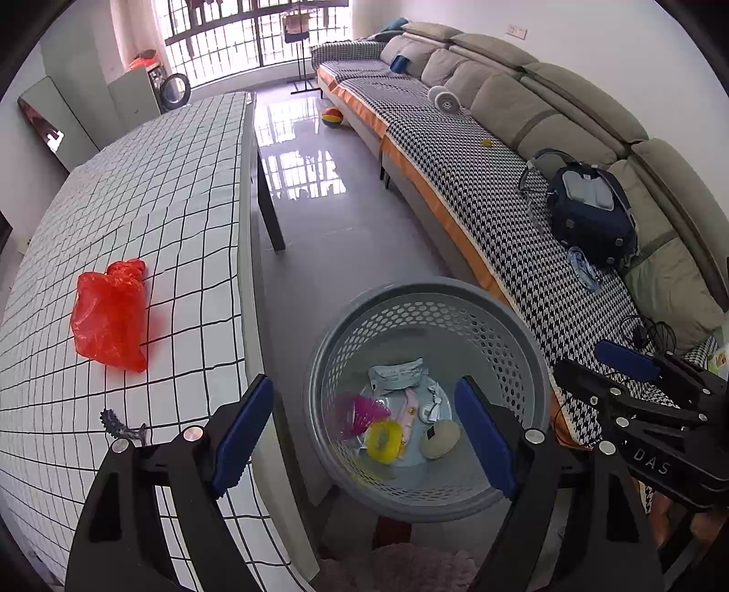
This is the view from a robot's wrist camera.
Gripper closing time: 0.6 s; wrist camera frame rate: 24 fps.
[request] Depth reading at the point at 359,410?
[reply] 47.3 cm
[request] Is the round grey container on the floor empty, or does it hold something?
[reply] The container holds several small items.
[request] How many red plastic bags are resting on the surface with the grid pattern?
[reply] One red bag.
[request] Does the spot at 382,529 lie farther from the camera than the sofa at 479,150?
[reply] no
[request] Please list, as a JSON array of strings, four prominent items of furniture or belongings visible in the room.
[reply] ["table", "sofa", "backpack", "basket"]
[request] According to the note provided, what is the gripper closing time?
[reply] The gripper closing time is 0.6 s.
